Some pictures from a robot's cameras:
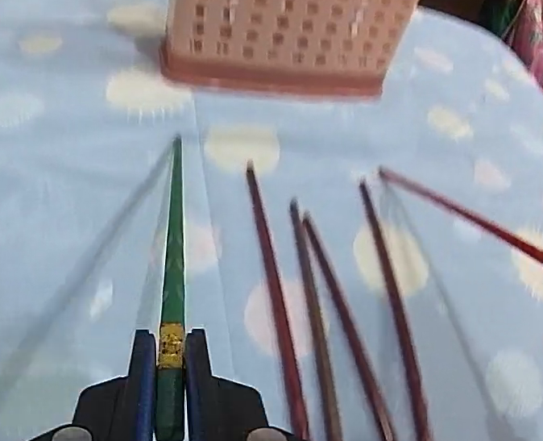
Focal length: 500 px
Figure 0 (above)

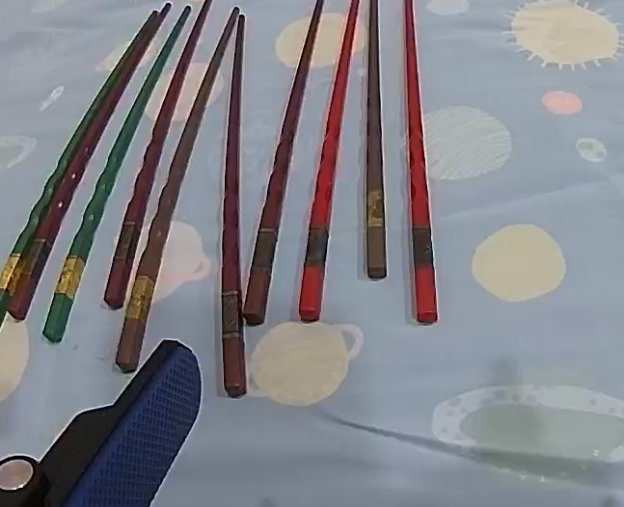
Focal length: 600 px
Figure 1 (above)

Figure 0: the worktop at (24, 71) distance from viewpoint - 320 mm
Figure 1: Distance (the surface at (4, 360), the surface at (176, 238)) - 97 mm
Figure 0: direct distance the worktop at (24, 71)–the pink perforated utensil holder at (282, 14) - 192 mm
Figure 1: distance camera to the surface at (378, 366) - 205 mm
